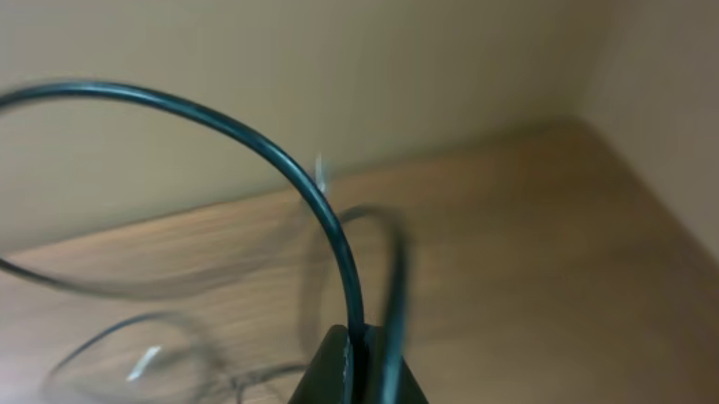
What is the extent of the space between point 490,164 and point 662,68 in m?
0.230

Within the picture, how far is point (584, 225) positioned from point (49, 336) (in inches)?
24.91

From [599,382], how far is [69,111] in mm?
591

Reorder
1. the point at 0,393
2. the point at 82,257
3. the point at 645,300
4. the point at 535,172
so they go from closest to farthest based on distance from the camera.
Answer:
the point at 0,393 < the point at 645,300 < the point at 82,257 < the point at 535,172

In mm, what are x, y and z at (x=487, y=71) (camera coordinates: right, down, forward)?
(154, -158, 528)

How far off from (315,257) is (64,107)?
0.302 meters

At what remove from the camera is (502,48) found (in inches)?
19.89

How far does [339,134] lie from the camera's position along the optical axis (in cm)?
54.5

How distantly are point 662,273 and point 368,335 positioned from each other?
0.564 m

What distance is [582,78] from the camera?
580mm

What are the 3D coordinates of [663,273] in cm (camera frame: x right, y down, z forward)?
(35.9, 8.4, 52.1)

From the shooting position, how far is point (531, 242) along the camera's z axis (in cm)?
54.7

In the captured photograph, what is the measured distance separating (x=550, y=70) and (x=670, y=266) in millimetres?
278

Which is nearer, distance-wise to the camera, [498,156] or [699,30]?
[699,30]

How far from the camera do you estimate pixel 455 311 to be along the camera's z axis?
0.493 m

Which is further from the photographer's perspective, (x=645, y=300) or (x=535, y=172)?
(x=535, y=172)

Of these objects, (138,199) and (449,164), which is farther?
(449,164)

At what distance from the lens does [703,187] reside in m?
0.498

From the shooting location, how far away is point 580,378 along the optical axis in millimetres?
450

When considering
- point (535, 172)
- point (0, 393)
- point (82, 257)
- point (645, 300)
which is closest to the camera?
point (0, 393)

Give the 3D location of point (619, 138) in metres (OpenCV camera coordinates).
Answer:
(0.359, -0.088, 0.603)

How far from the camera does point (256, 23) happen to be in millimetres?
408

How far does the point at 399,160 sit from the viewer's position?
24.07 inches
